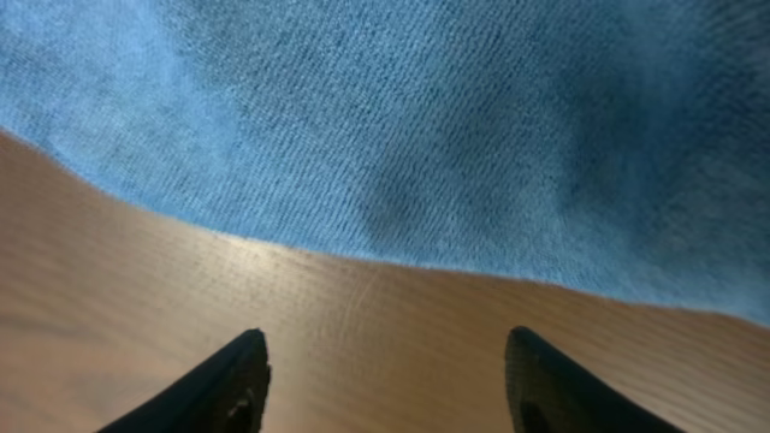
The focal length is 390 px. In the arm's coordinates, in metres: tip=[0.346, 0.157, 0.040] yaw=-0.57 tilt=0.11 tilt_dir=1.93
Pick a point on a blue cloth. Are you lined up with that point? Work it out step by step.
Blue cloth: at (522, 138)
Where the gripper would land: (393, 270)
Offset right in the image ≈ 0.038 m
Offset up in the image ≈ 0.046 m
Image right, in the arm's axes = (cos(yaw), sin(yaw)) = (cos(-0.57), sin(-0.57)) = (0.842, -0.540)
Image up, in the arm's axes = (-sin(yaw), cos(yaw)) = (0.540, 0.842)
Move = offset right × image right + offset up × image up = 0.038 × (0.842, -0.540) + 0.046 × (0.540, 0.842) = (0.057, 0.018) m
New position = tip + move = (0.346, 0.157) + (0.057, 0.018) = (0.403, 0.175) m
Distance to move = √(0.057² + 0.018²) = 0.060 m
Lined up (within 0.02 m)? 0.060 ≥ 0.02, so no
